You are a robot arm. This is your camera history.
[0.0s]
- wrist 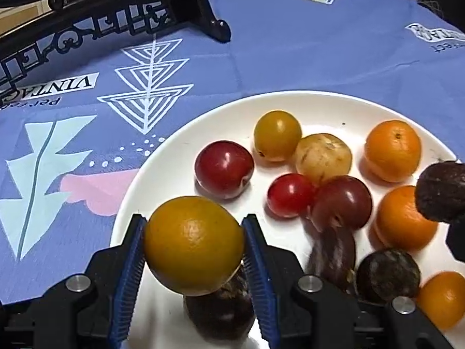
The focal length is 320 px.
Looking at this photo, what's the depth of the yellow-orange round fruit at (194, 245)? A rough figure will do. 4 inches.
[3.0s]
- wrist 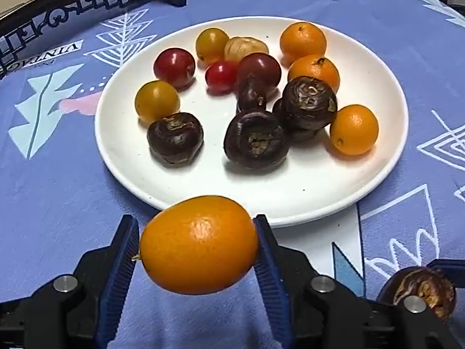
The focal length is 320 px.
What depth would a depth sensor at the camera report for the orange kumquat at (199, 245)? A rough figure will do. 4 inches.
